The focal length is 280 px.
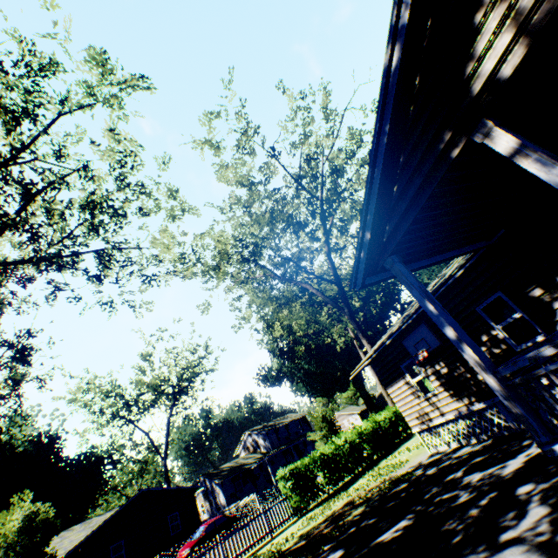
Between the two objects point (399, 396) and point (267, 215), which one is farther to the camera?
point (267, 215)

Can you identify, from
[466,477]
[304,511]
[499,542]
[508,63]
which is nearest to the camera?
[508,63]

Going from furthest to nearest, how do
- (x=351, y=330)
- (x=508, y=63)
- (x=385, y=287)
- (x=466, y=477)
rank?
(x=385, y=287)
(x=351, y=330)
(x=466, y=477)
(x=508, y=63)

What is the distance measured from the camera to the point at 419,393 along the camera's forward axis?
40.5ft

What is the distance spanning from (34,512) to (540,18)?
30.6 m

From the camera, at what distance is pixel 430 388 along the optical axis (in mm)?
27625

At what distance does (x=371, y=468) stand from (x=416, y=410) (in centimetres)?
654

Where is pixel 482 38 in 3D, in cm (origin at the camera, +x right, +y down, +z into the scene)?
(237, -279, 325)

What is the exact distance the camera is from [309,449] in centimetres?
5006

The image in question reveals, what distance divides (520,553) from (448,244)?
5.20 meters

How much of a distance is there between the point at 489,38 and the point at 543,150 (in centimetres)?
142

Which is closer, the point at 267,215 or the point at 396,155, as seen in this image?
the point at 396,155

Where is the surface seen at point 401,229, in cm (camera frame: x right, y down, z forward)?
(217, -87, 494)

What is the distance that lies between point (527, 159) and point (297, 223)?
19.3m

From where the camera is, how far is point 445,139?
12.8 ft

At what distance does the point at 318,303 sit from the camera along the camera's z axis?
71.7ft

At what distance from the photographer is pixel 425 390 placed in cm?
1453

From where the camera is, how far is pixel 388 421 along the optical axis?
22297 mm

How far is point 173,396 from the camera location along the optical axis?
1905 inches

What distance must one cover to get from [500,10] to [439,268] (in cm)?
5381

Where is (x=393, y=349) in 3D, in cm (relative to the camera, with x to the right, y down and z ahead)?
(541, 331, 1316)

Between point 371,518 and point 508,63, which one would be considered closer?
point 508,63

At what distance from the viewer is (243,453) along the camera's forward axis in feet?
170
